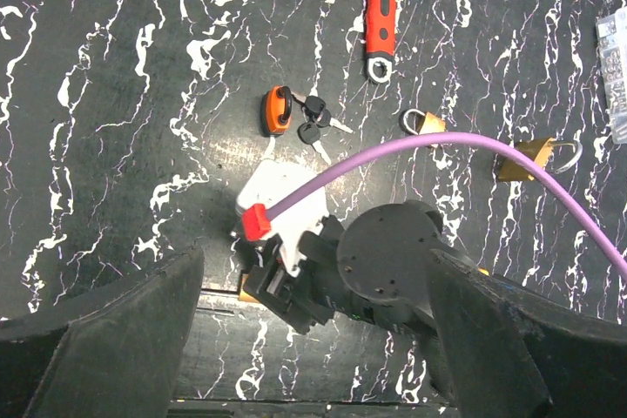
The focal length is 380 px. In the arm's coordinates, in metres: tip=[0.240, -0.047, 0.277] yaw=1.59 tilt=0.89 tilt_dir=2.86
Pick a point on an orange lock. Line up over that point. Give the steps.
Orange lock: pixel (278, 111)
Where the gripper would land: (266, 237)
Error right in the picture: about 0.044 m
Error up in the picture: about 0.109 m
Picture right, in the arm's axes = (cos(yaw), sin(yaw)) = (cos(1.59), sin(1.59)) = (-0.019, 1.000)
Picture up, in the arm's axes = (-sin(yaw), cos(yaw)) = (-1.000, -0.019)
Move = error right * picture right + error up * picture up = 0.044 * (-0.019, 1.000) + 0.109 * (-1.000, -0.019) = (-0.110, 0.042) m
New position = tip + move = (0.240, -0.047) + (-0.110, 0.042) = (0.130, -0.005) m
Length of the move = sqrt((-0.110)^2 + 0.042^2) = 0.118 m
Lined up to begin with (within 0.02 m)? 0.118 >= 0.02, so no
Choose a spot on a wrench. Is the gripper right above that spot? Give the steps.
Wrench: pixel (379, 30)
Where the gripper would land: (266, 237)
Error right in the picture: about 0.171 m
Error up in the picture: about 0.219 m
Picture right, in the arm's axes = (cos(yaw), sin(yaw)) = (cos(1.59), sin(1.59)) = (-0.019, 1.000)
Picture up, in the arm's axes = (-sin(yaw), cos(yaw)) = (-1.000, -0.019)
Move = error right * picture right + error up * picture up = 0.171 * (-0.019, 1.000) + 0.219 * (-1.000, -0.019) = (-0.222, 0.167) m
New position = tip + move = (0.240, -0.047) + (-0.222, 0.167) = (0.018, 0.120) m
Length of the move = sqrt((-0.222)^2 + 0.167^2) = 0.278 m
Lined up (within 0.02 m)? 0.278 >= 0.02, so no
